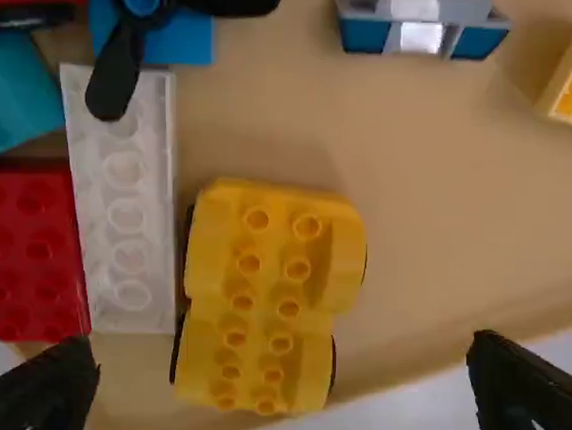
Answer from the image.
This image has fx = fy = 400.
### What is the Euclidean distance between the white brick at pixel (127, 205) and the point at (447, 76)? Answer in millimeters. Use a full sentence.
The real-world distance between the white brick at pixel (127, 205) and the point at (447, 76) is approximately 118 mm.

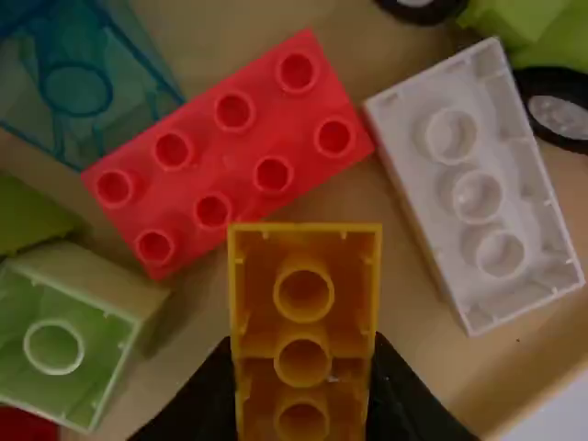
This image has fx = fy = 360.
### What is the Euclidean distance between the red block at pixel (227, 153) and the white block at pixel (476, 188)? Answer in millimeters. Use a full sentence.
The real-world distance between the red block at pixel (227, 153) and the white block at pixel (476, 188) is approximately 59 mm.

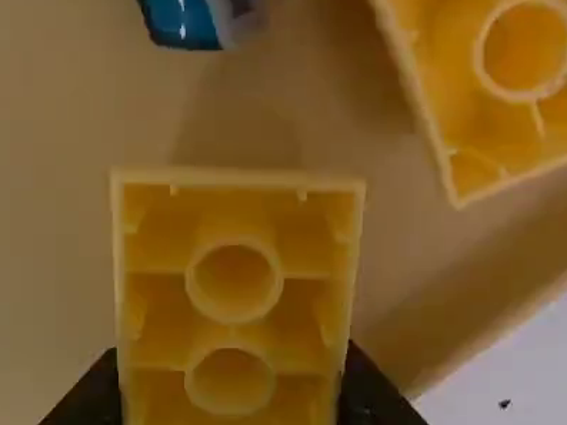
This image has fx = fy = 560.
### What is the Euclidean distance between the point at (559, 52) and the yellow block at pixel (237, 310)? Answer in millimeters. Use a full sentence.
The real-world distance between the point at (559, 52) and the yellow block at pixel (237, 310) is approximately 53 mm.

